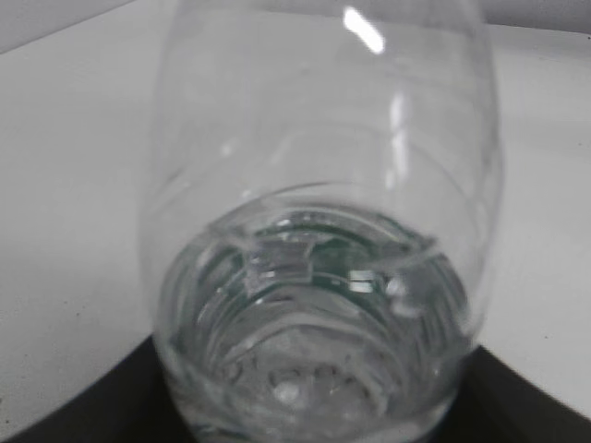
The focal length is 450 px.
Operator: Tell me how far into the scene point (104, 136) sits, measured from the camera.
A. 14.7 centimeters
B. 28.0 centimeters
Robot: B
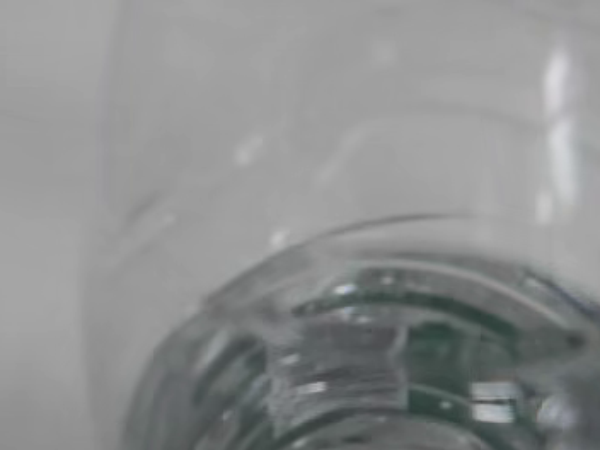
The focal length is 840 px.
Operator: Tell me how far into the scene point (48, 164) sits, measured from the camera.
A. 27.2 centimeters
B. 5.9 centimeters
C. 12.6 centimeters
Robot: A
